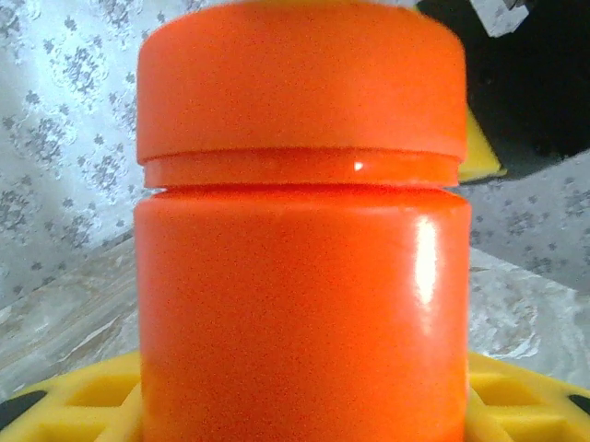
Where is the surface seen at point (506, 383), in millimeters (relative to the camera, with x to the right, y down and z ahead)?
(39, 31, 67)

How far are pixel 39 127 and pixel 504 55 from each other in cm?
44.8

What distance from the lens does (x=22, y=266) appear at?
42.9 centimetres

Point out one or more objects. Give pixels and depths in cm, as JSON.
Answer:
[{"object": "orange pill bottle", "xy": [302, 276], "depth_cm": 4.5}]

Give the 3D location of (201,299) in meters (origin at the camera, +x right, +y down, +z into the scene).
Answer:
(-0.013, 0.010, 0.048)

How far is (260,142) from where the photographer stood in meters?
0.04

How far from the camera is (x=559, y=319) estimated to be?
1.545 ft

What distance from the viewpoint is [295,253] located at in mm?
45

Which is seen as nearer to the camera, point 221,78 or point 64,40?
point 221,78

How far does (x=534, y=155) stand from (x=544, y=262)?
60.4 centimetres

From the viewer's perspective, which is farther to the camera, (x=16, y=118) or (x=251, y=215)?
(x=16, y=118)

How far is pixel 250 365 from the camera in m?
0.05

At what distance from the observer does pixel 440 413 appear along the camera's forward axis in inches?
2.03

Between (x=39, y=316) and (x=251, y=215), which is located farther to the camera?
(x=39, y=316)

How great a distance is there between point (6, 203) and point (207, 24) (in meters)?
0.46

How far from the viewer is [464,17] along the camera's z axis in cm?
11.1

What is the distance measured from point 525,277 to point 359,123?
1.962ft

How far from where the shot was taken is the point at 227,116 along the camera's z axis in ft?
0.15
